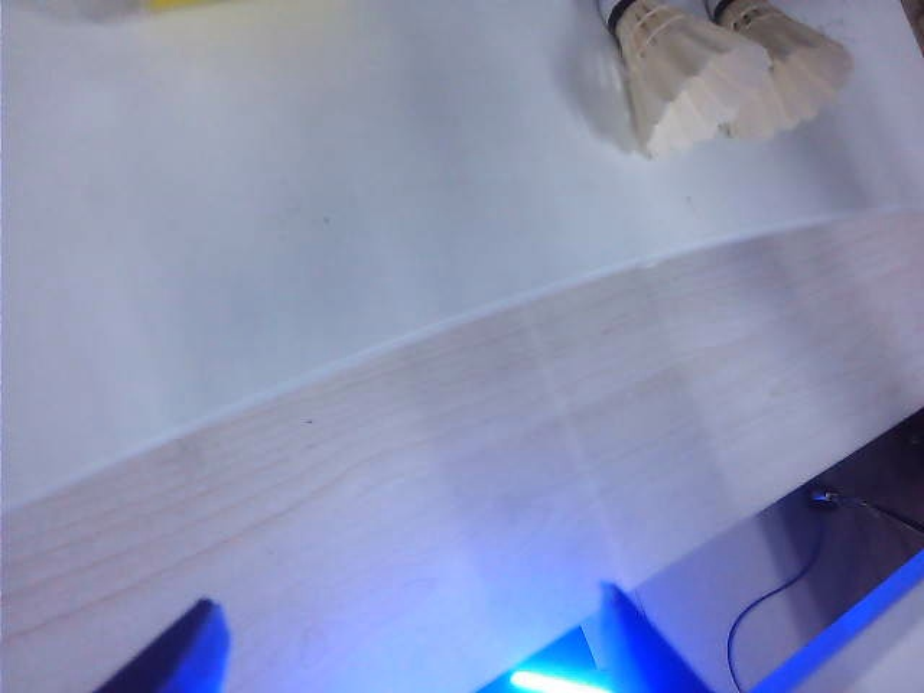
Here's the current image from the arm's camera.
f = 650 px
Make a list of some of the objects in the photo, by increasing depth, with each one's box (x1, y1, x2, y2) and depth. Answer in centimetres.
- white feather shuttlecock: [599, 0, 770, 157]; 28.3 cm
- white feather shuttlecock: [716, 0, 853, 139]; 32.3 cm

